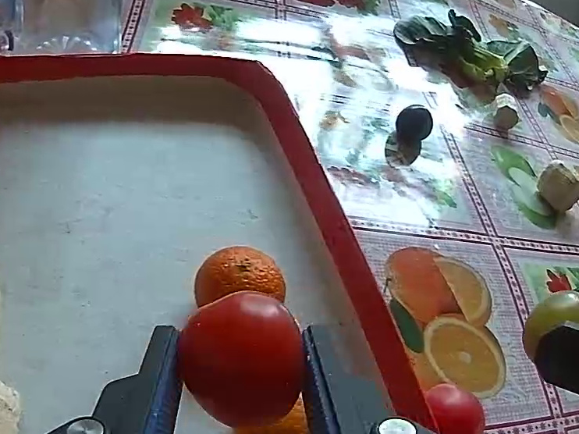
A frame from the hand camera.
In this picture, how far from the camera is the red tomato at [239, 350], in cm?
It's 10.5 centimetres away.

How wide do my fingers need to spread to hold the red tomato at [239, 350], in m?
Approximately 0.030 metres.

